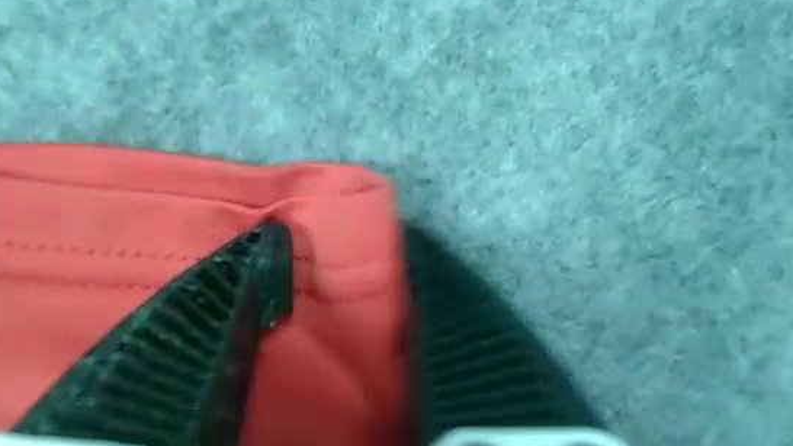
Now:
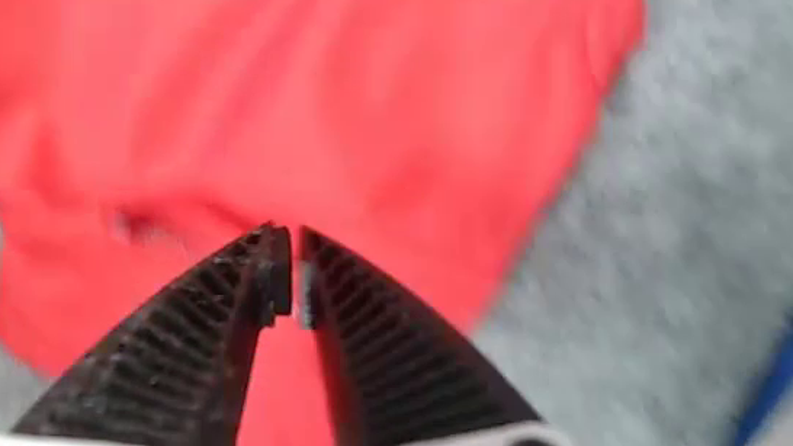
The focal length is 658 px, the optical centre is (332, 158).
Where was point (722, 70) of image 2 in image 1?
out of view
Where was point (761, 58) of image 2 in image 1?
out of view
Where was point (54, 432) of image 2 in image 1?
on the gripper
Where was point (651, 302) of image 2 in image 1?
out of view
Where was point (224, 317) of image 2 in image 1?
on the gripper
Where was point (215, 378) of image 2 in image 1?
on the gripper
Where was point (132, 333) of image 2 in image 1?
on the gripper
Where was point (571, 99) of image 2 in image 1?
out of view
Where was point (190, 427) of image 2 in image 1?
on the gripper
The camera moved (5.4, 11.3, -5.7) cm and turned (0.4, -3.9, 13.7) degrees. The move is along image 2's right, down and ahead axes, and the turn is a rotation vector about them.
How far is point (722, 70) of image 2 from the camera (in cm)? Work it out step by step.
In image 1: out of view, so can't triangulate
Estimated depth ≈ 19.2 cm
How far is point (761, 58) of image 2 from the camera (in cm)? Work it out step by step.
In image 1: out of view, so can't triangulate
Estimated depth ≈ 19.1 cm
